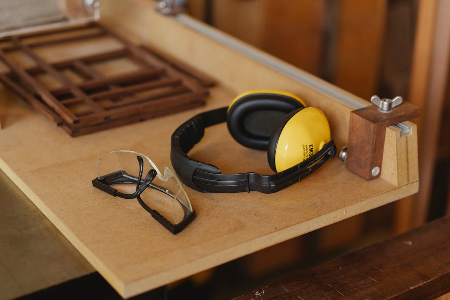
depth from camera for the black headband at (236,181)
Roughly is fine.
Approximately 109 cm.
Along the viewing direction, how far away is the black ear cushion at (258,117)? Roughly is fine.
Approximately 121 cm.
Which sits further from the lens, the metal clamp bolt at (386,102) or the surface at (213,58)?
The surface at (213,58).
What's the depth of the wooden lattice frame at (96,86) in this frame? Roughly is fine.
Approximately 136 cm.
